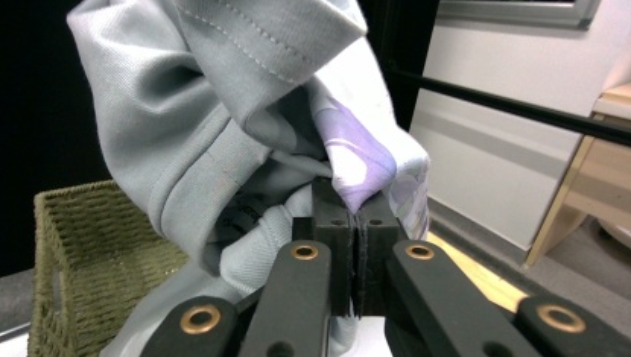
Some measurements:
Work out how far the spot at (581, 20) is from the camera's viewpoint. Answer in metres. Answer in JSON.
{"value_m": 1.053}
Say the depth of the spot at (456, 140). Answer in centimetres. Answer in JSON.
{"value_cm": 152.2}
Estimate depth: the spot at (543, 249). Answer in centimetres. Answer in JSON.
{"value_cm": 146.8}
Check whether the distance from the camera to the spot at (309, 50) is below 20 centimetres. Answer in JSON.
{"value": true}
